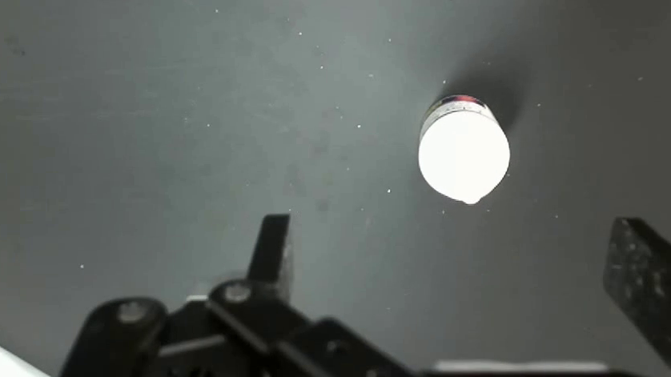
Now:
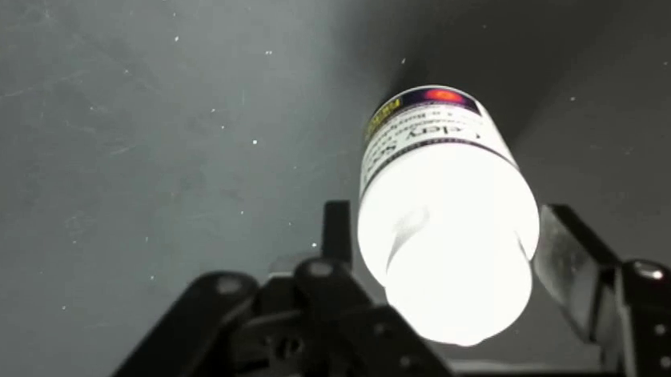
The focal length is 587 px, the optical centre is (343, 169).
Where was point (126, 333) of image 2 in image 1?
hidden
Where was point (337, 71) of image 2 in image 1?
[407, 86]
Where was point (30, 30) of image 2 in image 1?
[244, 61]
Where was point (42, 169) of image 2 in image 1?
[236, 140]
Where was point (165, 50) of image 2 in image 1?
[314, 73]
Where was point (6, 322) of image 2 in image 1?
[197, 239]
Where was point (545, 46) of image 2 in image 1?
[522, 75]
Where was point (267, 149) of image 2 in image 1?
[365, 130]
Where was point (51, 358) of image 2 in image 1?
[220, 265]
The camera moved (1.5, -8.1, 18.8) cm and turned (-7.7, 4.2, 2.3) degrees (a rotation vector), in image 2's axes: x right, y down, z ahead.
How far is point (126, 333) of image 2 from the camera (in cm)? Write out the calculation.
Same point in image 1: hidden, so can't triangulate
Estimated depth ~ 30.3 cm
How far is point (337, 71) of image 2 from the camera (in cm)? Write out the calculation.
Same point in image 1: (407, 86)
Lens distortion: small
Corrected for the turn = (407, 86) rotated by (7.7, -4.2, -2.3) degrees = (360, 2)
Shift in y = 2 - 71 = -69 px
Pixels from centre = 2 - 169 = -167 px
Depth = (focal length * move down - pixels from centre * move ahead) / shift = (587 * (-8.1) - (-167) * 18.8) / (-69) = (-4754.7 - (-3139.6)) / (-69) = -1615.1 / (-69) = 23.4 cm
